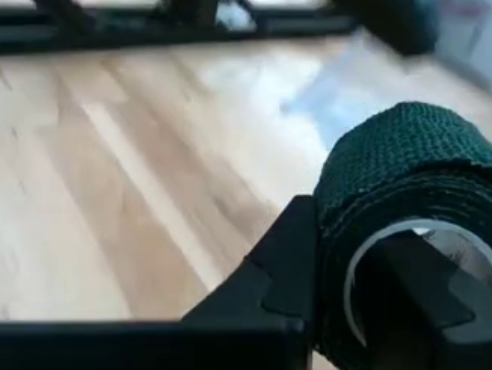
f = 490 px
What 3D move, in the hand's own frame, puts the fingertips on the dark green roll?
Answer: 11 mm right, then 20 mm up, then 16 mm back
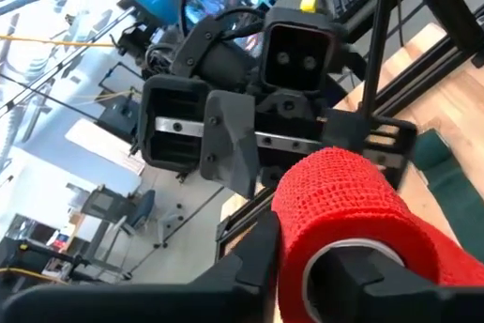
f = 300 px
What 3D move, in the hand's own frame, puts the fingertips on the red bandage roll?
Answer: 8 mm right, then 20 mm up, then 24 mm back
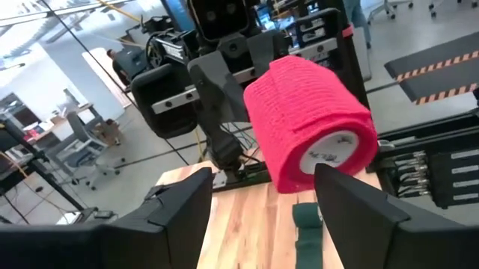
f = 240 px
What 3D move, in the hand's own frame, puts the fingertips on the red bandage roll?
Answer: 17 mm right, then 29 mm up, then 6 mm back
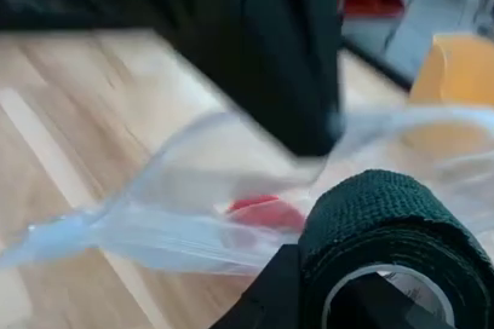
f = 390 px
What 3D move, in the hand's own frame, puts the fingertips on the dark green roll?
Answer: 11 mm right, then 20 mm up, then 17 mm back
